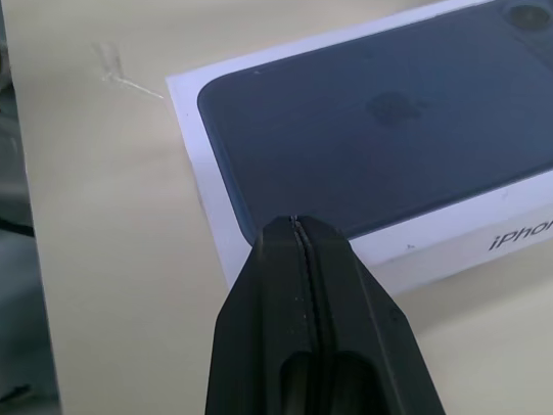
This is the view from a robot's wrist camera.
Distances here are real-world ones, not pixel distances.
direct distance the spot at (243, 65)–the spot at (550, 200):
0.098 m.
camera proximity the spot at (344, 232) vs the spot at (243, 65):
The spot at (344, 232).
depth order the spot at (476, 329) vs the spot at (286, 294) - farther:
The spot at (476, 329).
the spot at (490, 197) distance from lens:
0.108 m.
